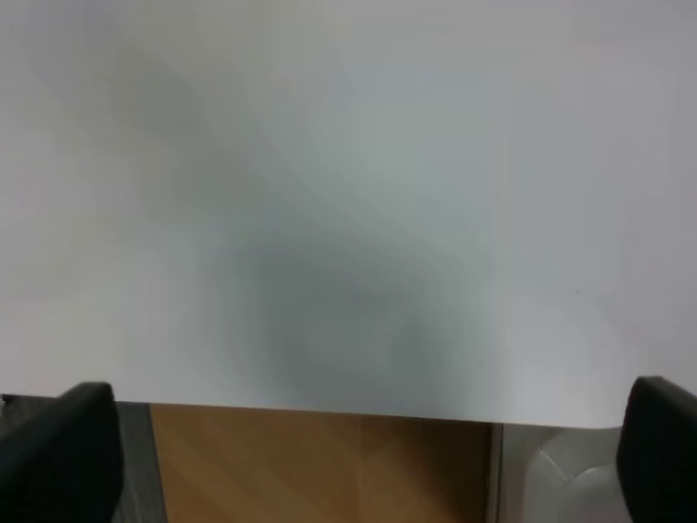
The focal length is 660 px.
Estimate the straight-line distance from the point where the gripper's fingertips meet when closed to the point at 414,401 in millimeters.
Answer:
209

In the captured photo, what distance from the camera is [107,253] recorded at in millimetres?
315

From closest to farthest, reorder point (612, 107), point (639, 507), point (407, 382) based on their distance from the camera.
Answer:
point (639, 507), point (612, 107), point (407, 382)

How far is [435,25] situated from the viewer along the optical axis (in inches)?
10.56

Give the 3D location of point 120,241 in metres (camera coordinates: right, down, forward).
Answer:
(-0.111, -0.011, 0.313)

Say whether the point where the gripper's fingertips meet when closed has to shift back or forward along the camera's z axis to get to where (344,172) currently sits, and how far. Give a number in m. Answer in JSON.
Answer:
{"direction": "forward", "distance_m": 0.169}

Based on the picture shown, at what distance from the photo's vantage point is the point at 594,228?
291mm

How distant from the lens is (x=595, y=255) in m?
0.295

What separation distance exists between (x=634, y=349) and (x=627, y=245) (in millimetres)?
51

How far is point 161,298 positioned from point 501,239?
163 mm

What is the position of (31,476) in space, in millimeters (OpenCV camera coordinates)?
(-42, 28, 87)

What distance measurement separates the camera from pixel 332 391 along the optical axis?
33.0 centimetres

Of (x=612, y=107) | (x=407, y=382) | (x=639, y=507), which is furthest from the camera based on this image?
(x=407, y=382)

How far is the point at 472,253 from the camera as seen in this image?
30.0cm

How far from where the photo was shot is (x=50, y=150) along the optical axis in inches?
11.83

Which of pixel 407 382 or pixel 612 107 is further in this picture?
pixel 407 382

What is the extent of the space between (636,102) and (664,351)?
0.378 ft

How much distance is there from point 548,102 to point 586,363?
123mm

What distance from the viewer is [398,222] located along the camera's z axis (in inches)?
11.73

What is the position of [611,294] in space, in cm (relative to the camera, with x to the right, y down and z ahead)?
(11.6, 1.3, 30.1)

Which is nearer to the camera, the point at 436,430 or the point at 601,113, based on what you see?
the point at 601,113

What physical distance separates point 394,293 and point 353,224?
0.038 metres

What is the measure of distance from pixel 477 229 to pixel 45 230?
20.2cm

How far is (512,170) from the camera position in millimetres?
285

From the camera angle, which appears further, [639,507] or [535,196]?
[535,196]

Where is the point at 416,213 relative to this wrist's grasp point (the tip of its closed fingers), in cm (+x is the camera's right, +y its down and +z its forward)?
(2.4, -5.3, 17.2)

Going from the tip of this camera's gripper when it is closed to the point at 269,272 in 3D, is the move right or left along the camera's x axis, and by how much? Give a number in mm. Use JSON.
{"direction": "left", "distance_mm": 44}
